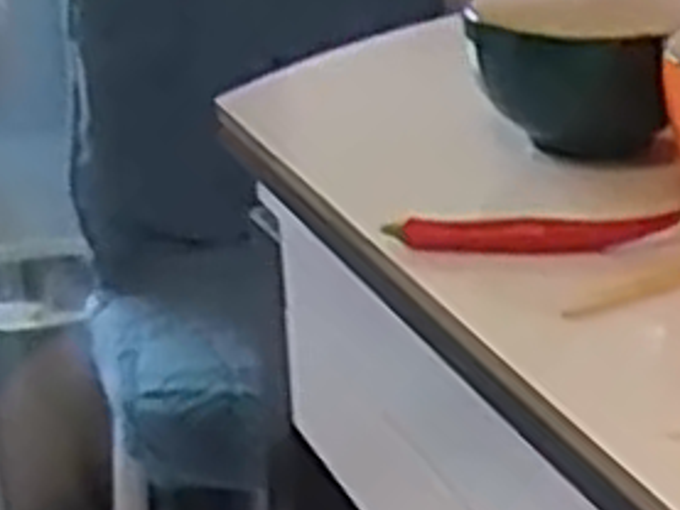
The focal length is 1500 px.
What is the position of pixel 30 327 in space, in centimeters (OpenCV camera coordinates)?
(-33.8, 8.0, 172.6)

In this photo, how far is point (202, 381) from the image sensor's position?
48.45 inches

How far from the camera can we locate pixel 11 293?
5.876 ft

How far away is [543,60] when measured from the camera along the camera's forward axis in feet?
2.295

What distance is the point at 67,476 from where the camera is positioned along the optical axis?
5.839ft

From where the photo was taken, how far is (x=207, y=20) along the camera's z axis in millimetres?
1451

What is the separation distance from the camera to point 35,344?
5.700 ft

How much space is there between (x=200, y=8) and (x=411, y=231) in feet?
2.834

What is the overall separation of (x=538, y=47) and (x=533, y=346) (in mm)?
146

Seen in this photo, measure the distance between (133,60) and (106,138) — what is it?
81 mm

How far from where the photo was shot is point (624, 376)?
66.2 cm

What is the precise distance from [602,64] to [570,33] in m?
0.023

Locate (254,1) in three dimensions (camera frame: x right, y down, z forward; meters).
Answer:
(-0.080, -0.243, 1.454)

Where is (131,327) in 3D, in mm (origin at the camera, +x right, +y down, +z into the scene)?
(-180, 63, 1351)

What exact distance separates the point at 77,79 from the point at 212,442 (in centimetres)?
41.7

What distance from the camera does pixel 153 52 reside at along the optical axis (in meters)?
1.449

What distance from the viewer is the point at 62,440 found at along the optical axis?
175.0 cm

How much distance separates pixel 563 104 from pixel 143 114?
2.717 feet
